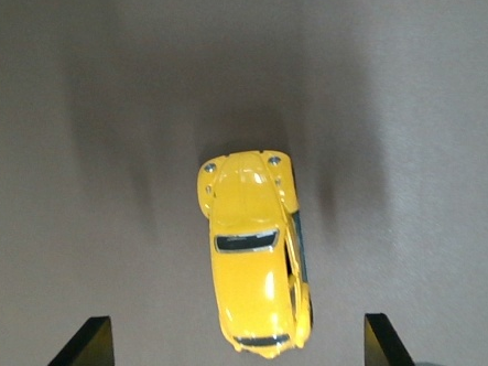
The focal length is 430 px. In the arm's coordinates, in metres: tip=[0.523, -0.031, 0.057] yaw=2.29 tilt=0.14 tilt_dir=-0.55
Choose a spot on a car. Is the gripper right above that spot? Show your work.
Car: at (253, 251)
Going straight down, the gripper lands at: (248, 298)
Error right in the image ~ 0.003 m
Error up in the image ~ 0.021 m
Image right, in the arm's axes = (cos(yaw), sin(yaw)) = (cos(2.29), sin(2.29)) = (-0.659, 0.752)
Image up, in the arm's axes = (-sin(yaw), cos(yaw)) = (-0.752, -0.659)
Move = error right * image right + error up * image up = 0.003 * (-0.659, 0.752) + 0.021 * (-0.752, -0.659) = (-0.018, -0.012) m
Goal = tip + move = (0.523, -0.031) + (-0.018, -0.012) = (0.505, -0.043) m
Distance to move = sqrt((-0.018)**2 + (-0.012)**2) = 0.022 m
Lined up (within 0.02 m)? 0.022 >= 0.02, so no
